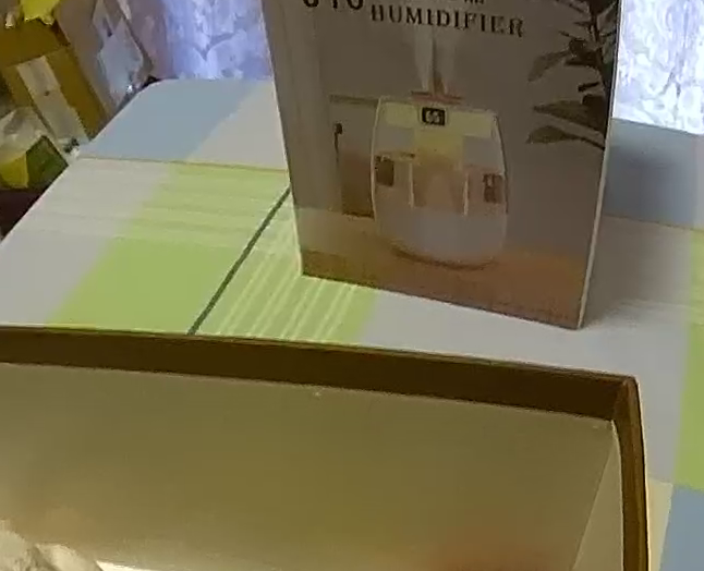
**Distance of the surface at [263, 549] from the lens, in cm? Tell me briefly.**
The surface at [263, 549] is at a depth of 23.1 cm.

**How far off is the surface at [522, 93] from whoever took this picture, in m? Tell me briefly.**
The camera sees the surface at [522, 93] at a depth of 0.281 m.

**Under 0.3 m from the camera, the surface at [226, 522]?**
Yes.

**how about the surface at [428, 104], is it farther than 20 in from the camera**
No.

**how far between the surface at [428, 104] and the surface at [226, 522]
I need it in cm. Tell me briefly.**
Measured in 3D, the distance from the surface at [428, 104] to the surface at [226, 522] is 16.6 cm.

